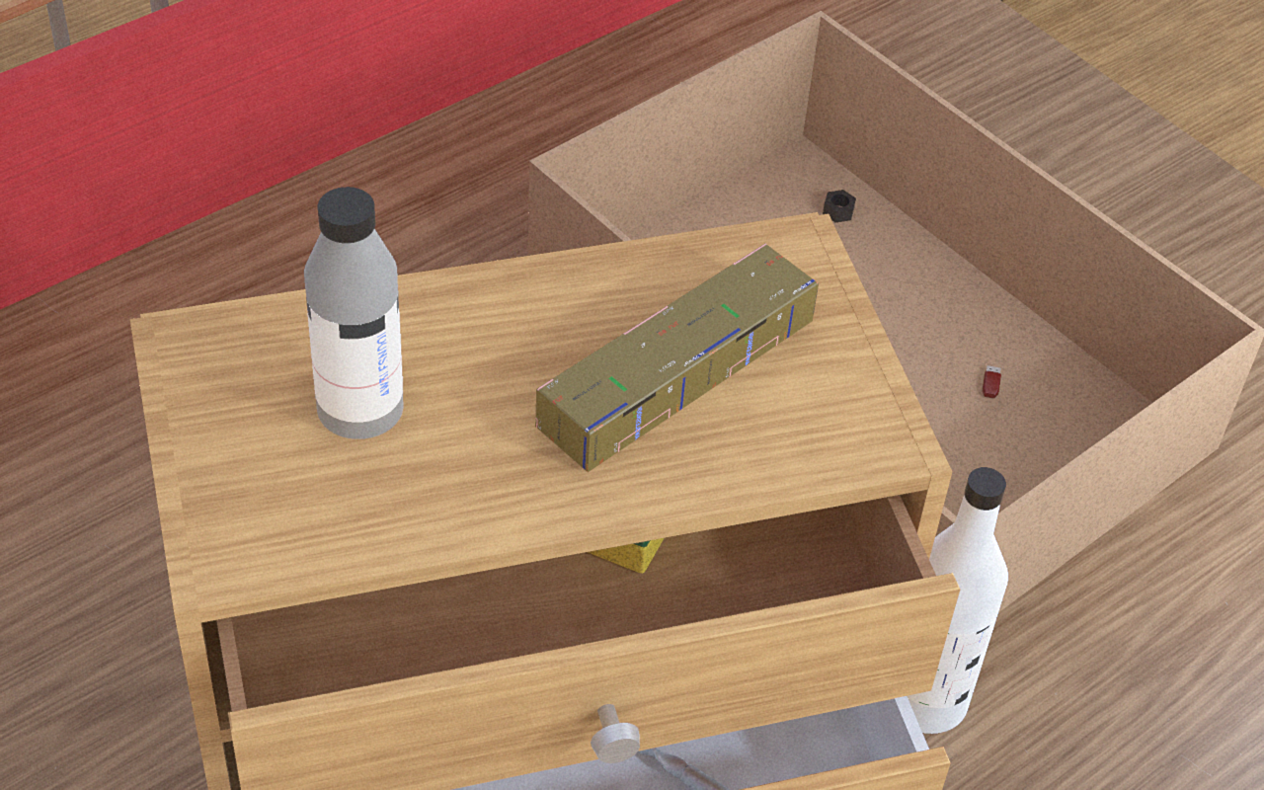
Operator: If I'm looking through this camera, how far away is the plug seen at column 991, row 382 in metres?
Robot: 2.1
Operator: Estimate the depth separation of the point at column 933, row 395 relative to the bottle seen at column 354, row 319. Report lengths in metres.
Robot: 1.0
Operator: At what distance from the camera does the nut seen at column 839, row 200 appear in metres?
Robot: 2.2
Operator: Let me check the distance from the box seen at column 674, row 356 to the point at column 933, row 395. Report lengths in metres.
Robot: 0.9
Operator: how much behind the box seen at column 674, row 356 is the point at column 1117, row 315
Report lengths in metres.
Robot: 0.9
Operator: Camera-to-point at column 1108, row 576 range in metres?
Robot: 1.9
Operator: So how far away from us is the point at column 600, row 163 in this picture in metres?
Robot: 2.1
